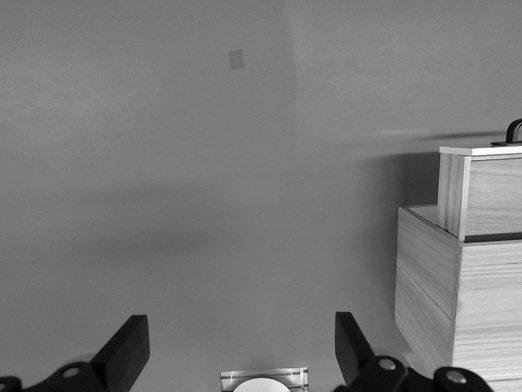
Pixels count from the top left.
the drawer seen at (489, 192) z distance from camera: 0.445 m
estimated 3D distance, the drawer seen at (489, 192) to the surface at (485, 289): 0.136 m
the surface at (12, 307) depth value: 0.655 m
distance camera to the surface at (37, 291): 0.646 m
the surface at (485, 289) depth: 0.418 m
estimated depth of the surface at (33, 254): 0.627 m
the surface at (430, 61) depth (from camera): 0.541 m
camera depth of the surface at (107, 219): 0.609 m
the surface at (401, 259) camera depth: 0.597 m
